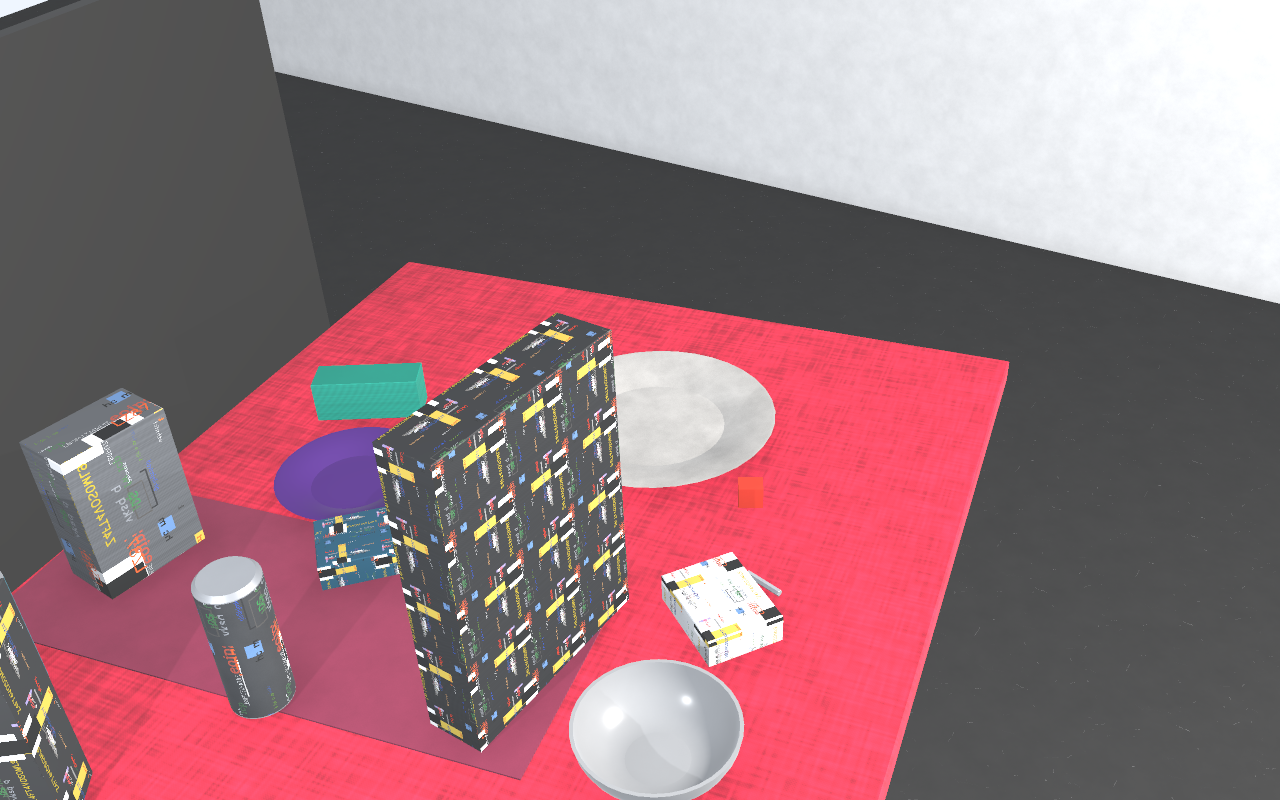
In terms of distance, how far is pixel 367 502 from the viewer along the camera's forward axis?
1.182 m

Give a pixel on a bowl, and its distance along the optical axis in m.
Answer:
[656, 730], 0.931 m

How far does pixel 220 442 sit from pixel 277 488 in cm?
14.5

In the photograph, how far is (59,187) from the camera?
50.18 inches

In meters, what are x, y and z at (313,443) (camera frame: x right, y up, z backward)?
(-0.343, -0.046, -1.249)

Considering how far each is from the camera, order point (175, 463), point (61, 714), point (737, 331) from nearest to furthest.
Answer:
point (61, 714) < point (175, 463) < point (737, 331)

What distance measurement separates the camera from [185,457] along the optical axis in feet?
4.163

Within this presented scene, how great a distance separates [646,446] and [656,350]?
0.649ft

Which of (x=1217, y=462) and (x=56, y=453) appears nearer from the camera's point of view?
(x=56, y=453)

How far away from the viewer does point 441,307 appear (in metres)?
1.518

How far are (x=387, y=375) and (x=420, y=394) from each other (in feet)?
0.135

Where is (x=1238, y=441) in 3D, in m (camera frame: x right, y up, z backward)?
(1.252, -0.087, -2.487)

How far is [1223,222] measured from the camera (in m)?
2.929

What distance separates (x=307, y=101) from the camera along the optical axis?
447.4cm

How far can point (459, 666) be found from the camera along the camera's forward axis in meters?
0.875

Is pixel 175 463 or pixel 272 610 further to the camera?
pixel 175 463

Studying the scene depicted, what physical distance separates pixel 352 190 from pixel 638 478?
2.837 metres

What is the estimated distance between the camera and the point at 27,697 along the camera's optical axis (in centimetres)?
82.7
